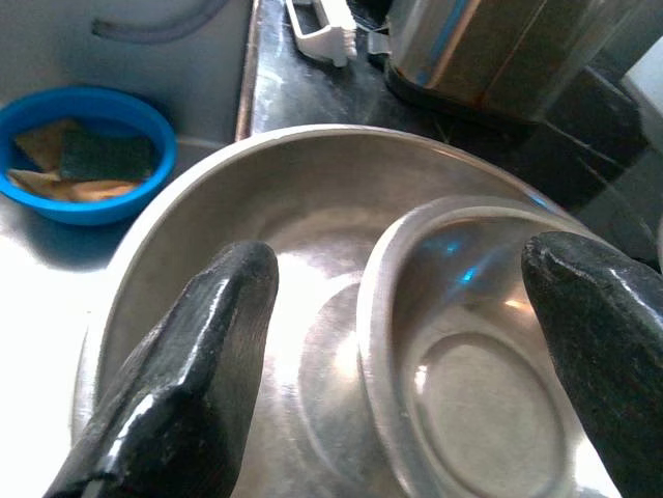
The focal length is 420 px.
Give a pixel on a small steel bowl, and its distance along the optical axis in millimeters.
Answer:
(466,375), 149 millimeters

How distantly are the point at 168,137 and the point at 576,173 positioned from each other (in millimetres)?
404

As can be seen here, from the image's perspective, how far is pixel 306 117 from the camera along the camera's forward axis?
22.5 cm

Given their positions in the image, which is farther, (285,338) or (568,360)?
(285,338)

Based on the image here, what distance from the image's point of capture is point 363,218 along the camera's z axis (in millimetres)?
173

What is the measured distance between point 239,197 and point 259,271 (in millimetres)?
65

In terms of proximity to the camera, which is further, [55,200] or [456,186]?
[55,200]

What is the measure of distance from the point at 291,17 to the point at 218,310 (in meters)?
0.257

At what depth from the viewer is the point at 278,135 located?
15.3 cm

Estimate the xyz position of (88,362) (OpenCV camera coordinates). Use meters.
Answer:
(-0.053, 0.027, 0.090)

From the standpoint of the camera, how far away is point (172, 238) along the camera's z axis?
0.393ft

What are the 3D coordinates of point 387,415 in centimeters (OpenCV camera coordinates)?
(1.3, 3.9, 9.3)

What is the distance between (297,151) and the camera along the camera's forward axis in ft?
0.512

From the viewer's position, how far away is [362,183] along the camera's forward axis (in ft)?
0.564

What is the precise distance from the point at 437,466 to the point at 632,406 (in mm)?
80

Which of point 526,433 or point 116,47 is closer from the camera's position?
point 526,433

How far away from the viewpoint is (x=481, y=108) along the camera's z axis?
0.260 metres

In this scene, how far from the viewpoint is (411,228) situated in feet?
0.457

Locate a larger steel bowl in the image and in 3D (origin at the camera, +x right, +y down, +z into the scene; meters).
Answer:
(260, 229), at (-0.025, -0.005, 0.149)
